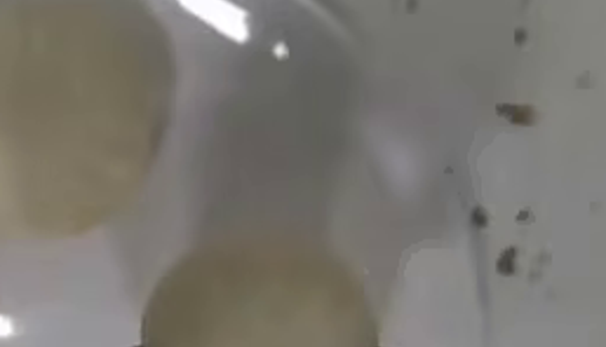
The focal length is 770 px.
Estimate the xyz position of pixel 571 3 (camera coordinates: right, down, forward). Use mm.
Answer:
(109, -70, 329)

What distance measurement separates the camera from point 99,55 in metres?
0.268

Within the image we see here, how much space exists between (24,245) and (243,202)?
84 millimetres

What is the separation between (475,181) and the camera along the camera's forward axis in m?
0.321

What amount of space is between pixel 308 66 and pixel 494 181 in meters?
0.091

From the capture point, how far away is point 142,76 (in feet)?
0.901

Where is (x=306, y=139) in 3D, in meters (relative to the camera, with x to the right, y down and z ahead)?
(0.001, -0.013, 0.298)

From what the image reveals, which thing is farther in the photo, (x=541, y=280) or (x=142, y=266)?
(x=541, y=280)

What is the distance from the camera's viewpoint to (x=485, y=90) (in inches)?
12.65

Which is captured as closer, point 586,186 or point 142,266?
point 142,266

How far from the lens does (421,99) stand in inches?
12.42

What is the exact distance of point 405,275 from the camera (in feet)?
1.027

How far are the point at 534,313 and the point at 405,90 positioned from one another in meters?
0.107

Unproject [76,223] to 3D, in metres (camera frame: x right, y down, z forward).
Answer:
(-0.084, 0.019, 0.275)

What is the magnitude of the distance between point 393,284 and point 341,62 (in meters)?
0.091

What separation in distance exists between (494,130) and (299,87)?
0.276ft

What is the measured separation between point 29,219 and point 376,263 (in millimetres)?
135

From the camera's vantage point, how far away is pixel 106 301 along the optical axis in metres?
0.286

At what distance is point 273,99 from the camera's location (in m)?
0.293

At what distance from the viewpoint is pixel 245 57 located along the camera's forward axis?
28.2 centimetres

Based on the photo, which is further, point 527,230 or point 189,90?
point 527,230
